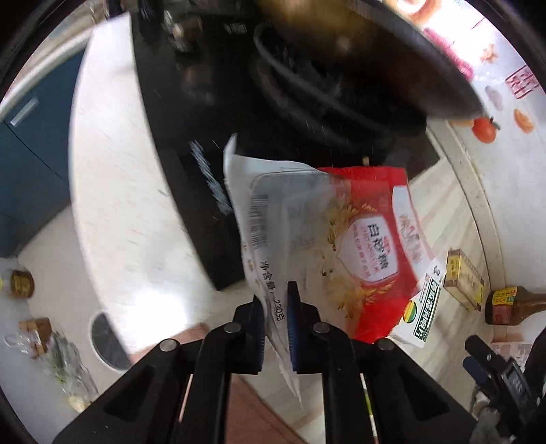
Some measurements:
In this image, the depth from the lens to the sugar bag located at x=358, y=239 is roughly 160 millimeters.
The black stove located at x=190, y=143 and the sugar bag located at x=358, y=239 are 166 millimeters apart.
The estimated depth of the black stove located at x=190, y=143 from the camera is 165 millimeters.
